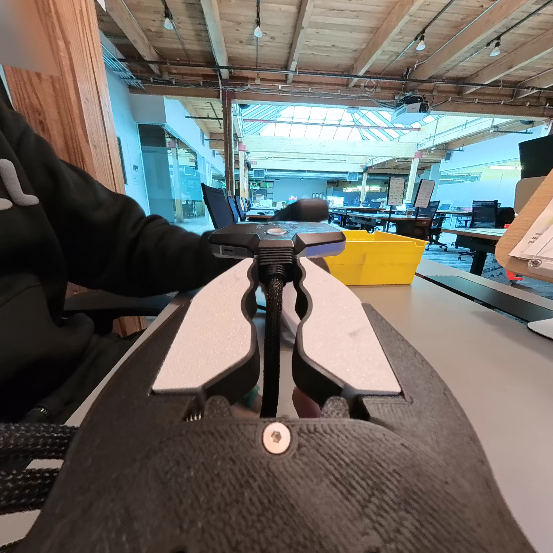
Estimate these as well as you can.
Weighing the spot at 389,449 against the spot at 18,200 for camera distance, the nearer is the spot at 389,449.
The spot at 133,7 is at a depth of 3.186 meters.
In camera coordinates, the spot at 297,307 has a depth of 0.108 meters.
